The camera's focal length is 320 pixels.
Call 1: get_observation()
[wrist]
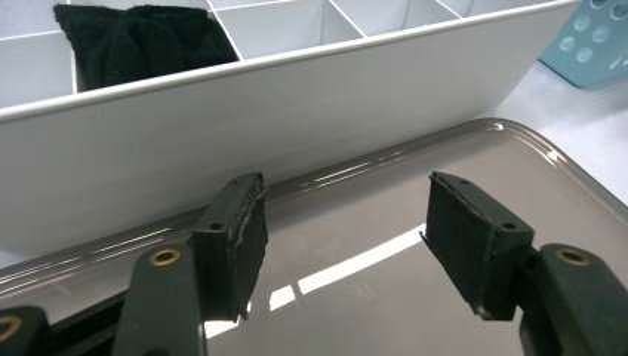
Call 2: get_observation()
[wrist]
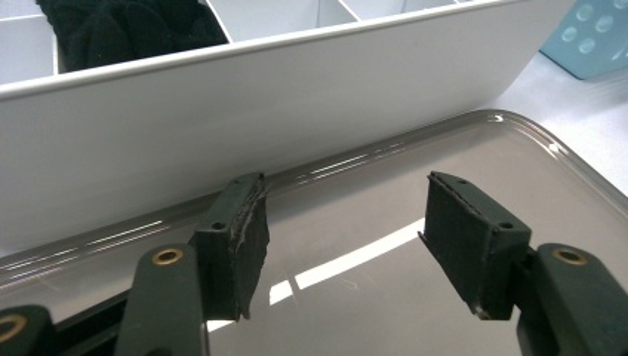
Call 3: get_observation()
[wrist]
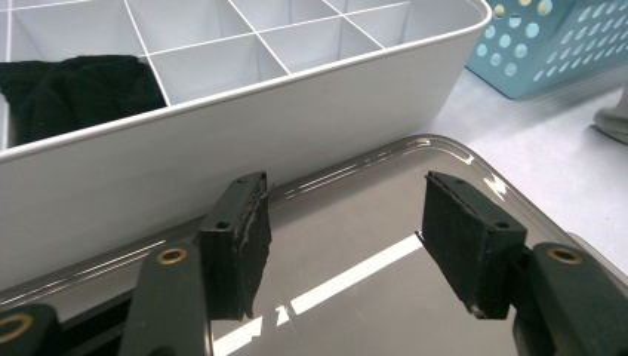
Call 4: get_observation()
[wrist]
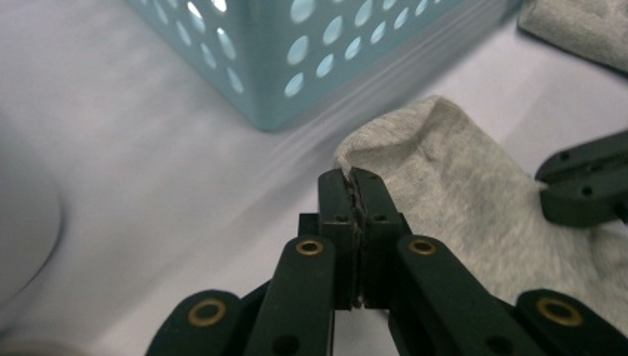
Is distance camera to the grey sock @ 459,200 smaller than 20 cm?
Yes.
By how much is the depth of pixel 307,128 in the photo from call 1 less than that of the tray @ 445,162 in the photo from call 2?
4.1 cm.
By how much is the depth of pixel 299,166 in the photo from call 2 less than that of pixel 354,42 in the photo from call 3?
4.9 cm.
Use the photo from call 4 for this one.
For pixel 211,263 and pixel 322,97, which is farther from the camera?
Pixel 322,97.
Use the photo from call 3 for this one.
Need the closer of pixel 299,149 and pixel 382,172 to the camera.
Pixel 299,149.
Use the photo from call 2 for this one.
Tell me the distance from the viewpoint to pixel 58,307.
11.8 cm.
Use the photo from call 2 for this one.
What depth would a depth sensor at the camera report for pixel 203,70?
9.2 cm.
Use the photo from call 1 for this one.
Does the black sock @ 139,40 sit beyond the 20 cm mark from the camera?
No.
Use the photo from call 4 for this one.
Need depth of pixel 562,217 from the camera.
11.0 cm.
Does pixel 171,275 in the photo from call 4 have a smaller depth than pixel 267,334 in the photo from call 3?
Yes.
